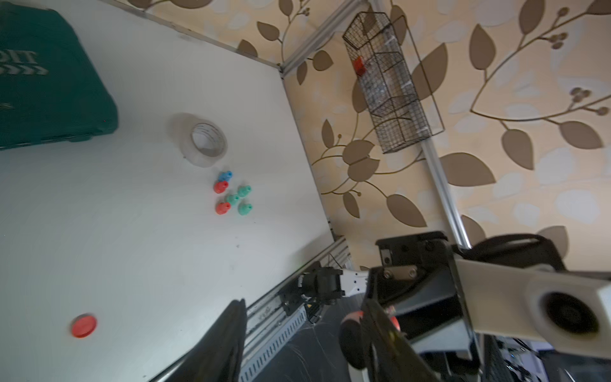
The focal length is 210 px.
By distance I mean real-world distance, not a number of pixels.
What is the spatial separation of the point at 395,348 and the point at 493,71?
0.752 meters

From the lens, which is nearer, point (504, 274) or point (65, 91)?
point (504, 274)

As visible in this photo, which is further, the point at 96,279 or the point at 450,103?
the point at 450,103

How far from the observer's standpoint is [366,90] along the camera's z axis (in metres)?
0.624

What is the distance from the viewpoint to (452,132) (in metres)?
0.626

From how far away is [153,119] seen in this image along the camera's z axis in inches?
18.36

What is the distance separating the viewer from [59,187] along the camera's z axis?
1.099 feet

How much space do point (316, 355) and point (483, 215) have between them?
2.010 ft

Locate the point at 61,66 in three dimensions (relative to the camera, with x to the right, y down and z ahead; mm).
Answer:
(-383, -184, 336)

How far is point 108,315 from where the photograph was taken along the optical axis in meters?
0.336

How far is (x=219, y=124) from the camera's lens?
0.591 metres

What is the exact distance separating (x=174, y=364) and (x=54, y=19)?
57.8 centimetres

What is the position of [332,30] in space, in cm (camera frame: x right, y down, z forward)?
(10.5, -56.1, 79.5)

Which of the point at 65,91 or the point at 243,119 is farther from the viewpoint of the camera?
the point at 243,119

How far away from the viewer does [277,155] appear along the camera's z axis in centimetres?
73.2

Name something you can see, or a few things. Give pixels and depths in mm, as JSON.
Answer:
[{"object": "small red disc", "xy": [84, 326], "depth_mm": 314}, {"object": "tape roll", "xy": [204, 141], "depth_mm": 537}]

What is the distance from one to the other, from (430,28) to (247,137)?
0.612 metres

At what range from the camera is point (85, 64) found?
0.358 meters
